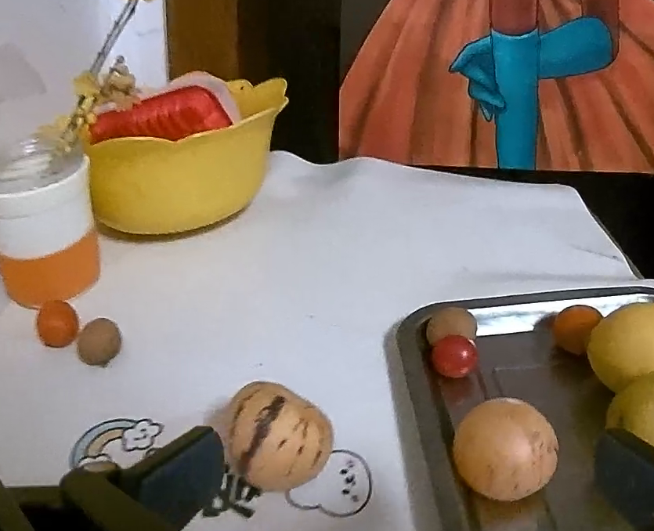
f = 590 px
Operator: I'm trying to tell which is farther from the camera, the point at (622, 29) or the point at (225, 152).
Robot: point at (622, 29)
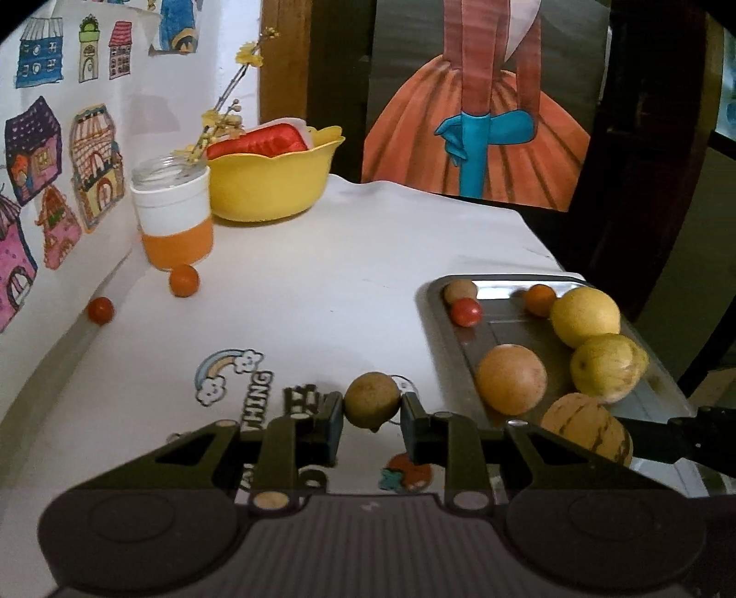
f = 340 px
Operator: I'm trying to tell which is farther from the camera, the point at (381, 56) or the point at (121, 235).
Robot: point at (381, 56)
